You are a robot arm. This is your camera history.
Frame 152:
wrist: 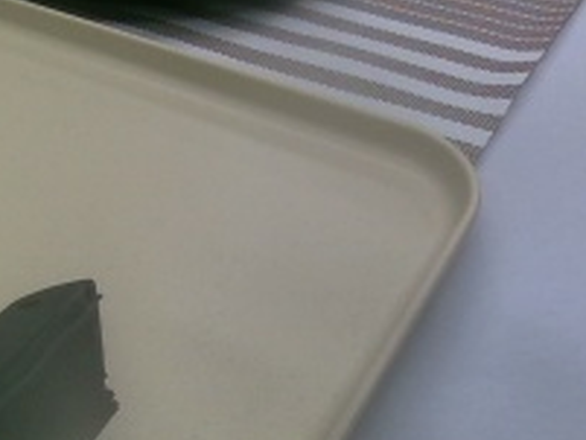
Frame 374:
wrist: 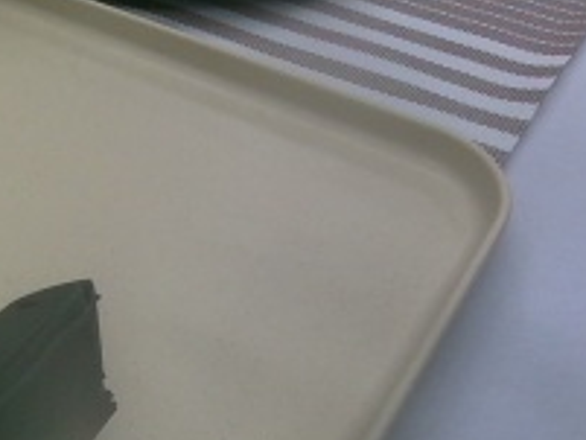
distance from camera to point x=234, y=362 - 16 cm
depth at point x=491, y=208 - 19 cm
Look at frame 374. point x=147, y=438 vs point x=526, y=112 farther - point x=526, y=112
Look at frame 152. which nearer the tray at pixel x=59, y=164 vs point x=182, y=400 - point x=182, y=400
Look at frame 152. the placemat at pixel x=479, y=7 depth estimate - 30 cm
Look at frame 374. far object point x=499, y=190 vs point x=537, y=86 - point x=537, y=86
